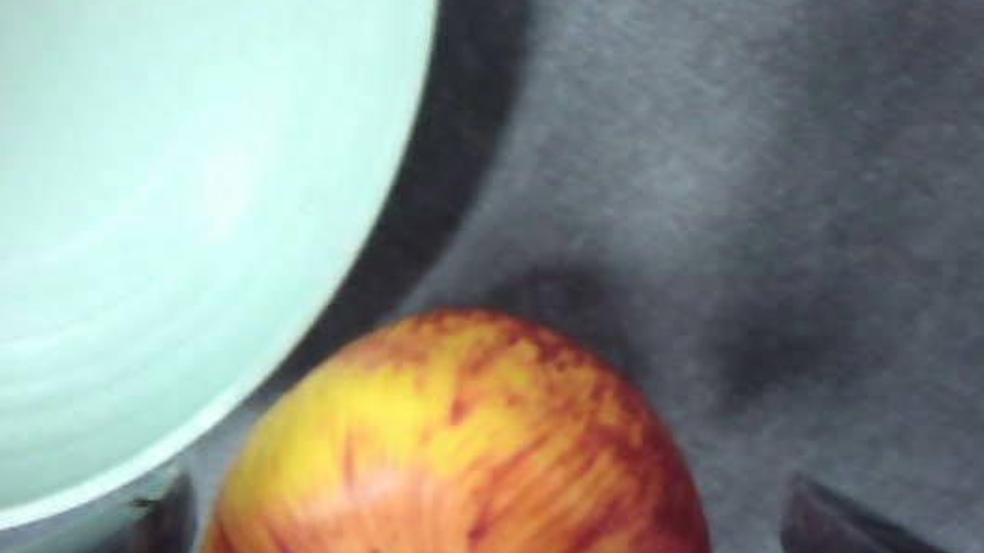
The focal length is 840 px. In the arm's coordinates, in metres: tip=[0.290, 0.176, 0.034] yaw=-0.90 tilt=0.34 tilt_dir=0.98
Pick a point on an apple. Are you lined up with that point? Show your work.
Apple: at (450, 540)
Spot straight below the gripper: (492, 496)
Offset right in the picture ≈ -0.001 m
Offset up in the picture ≈ 0.005 m (measured parallel to the ground, though from here the point appears below the landing spot)
Picture right, in the arm's axes = (cos(yaw), sin(yaw)) = (cos(-0.90), sin(-0.90)) = (0.622, -0.783)
Picture up, in the arm's axes = (-sin(yaw), cos(yaw)) = (0.783, 0.622)
Move = offset right × picture right + offset up × picture up = -0.001 × (0.622, -0.783) + 0.005 × (0.783, 0.622) = (0.003, 0.004) m
New position = tip + move = (0.290, 0.176) + (0.003, 0.004) = (0.293, 0.180) m
Length of the move = √(0.003² + 0.004²) = 0.005 m
Lined up (within 0.02 m)? 0.005 < 0.02, so yes
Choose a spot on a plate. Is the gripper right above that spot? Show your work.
Plate: at (102, 169)
Spot straight below the gripper: (492, 496)
Offset right in the picture ≈ -0.078 m
Offset up in the picture ≈ 0.054 m
Picture right, in the arm's axes = (cos(yaw), sin(yaw)) = (cos(-0.90), sin(-0.90)) = (0.622, -0.783)
Picture up, in the arm's axes = (-sin(yaw), cos(yaw)) = (0.783, 0.622)
Move = offset right × picture right + offset up × picture up = -0.078 × (0.622, -0.783) + 0.054 × (0.783, 0.622) = (-0.006, 0.095) m
New position = tip + move = (0.290, 0.176) + (-0.006, 0.095) = (0.284, 0.271) m
Length of the move = √((-0.006)² + 0.095²) = 0.095 m
Lined up (within 0.02 m)? 0.095 ≥ 0.02, so no
